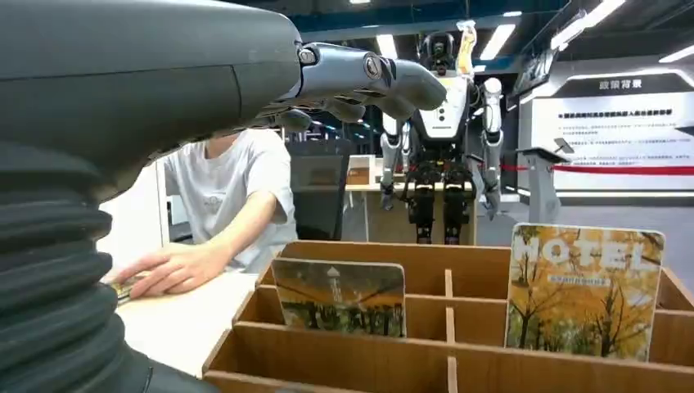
Measured from the camera, the closer of the point at [218, 378] and the point at [341, 252] is the point at [218, 378].
From the lens, the point at [317, 254] is about 0.183 meters away.
The camera sees the point at [655, 268] at a depth of 0.122 meters.
The point at [655, 268] lies at a distance from the point at [218, 378] of about 0.160 meters.
distance from the point at [341, 252] to the point at [317, 254] is roughly 0.013 meters
The point at [304, 250] sits 0.185 meters from the camera.
